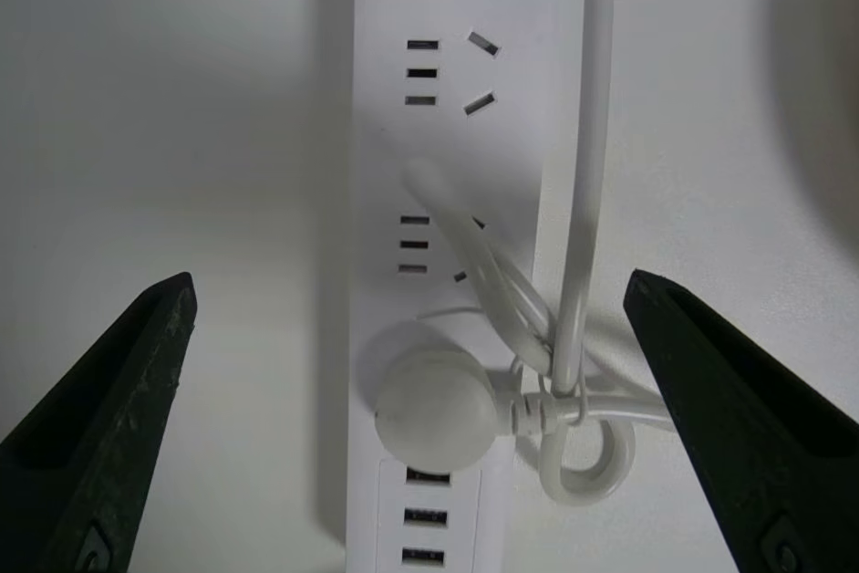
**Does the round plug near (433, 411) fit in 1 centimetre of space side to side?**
no

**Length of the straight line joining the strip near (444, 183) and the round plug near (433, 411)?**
~5.9 centimetres

